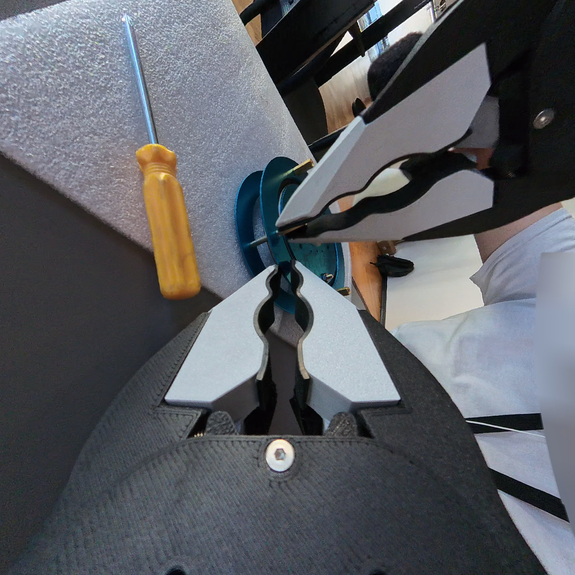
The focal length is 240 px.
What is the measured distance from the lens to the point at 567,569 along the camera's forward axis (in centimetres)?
21.0

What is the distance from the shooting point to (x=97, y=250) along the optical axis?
95 millimetres

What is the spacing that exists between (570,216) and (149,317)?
1.546ft

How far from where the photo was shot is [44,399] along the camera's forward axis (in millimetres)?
75

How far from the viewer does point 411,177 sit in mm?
126

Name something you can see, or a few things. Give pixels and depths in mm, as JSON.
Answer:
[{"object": "thin screw", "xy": [260, 241], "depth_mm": 151}, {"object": "white-clad torso", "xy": [466, 358], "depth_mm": 321}, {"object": "screwdriver", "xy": [169, 224], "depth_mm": 101}]

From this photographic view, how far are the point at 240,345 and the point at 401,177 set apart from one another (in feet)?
0.435

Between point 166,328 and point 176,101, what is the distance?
0.422 feet

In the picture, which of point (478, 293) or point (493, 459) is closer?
point (493, 459)

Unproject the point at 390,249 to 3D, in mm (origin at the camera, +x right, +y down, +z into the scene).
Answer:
(1506, -557, 3521)

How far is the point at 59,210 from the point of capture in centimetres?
8.8

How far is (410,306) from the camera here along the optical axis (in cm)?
286.3

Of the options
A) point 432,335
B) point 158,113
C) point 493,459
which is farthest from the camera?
point 432,335

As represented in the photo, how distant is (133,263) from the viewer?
0.342ft

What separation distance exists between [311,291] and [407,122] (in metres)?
0.077

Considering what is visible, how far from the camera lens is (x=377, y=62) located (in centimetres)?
10.9

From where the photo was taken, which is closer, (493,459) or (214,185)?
(214,185)

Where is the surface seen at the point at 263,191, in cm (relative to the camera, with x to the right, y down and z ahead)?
(-1.5, -5.8, 14.5)
